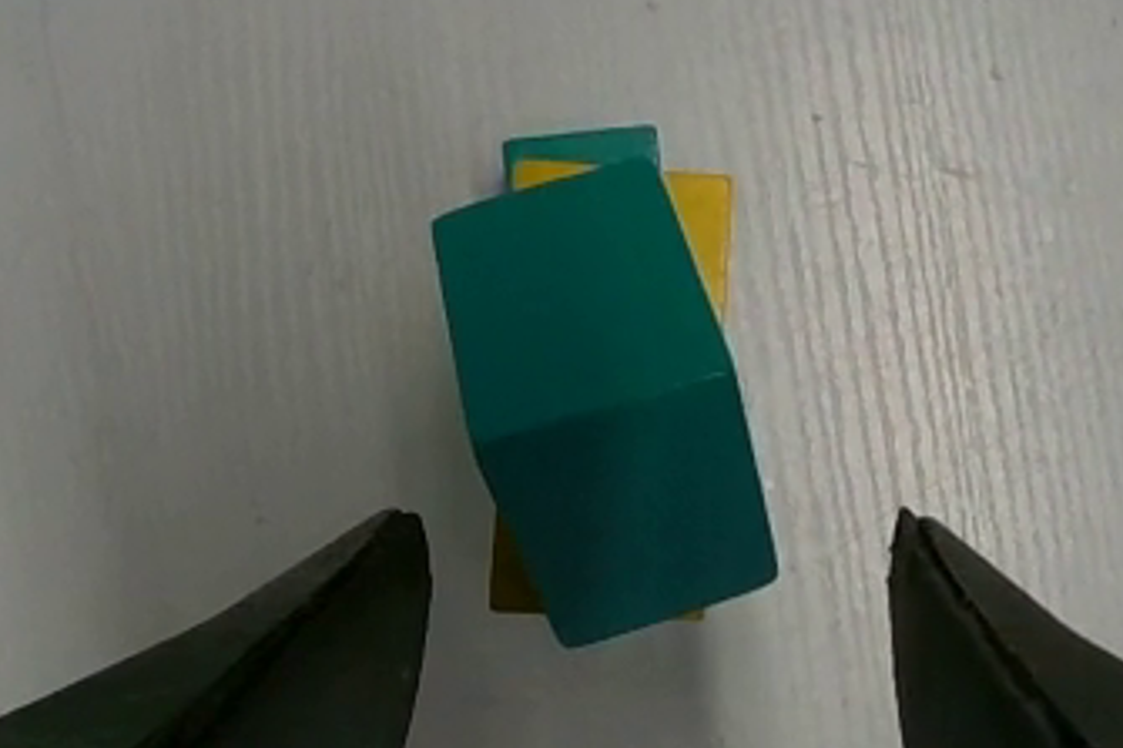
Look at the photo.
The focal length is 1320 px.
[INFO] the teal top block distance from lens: 12 centimetres
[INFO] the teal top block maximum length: 5 centimetres
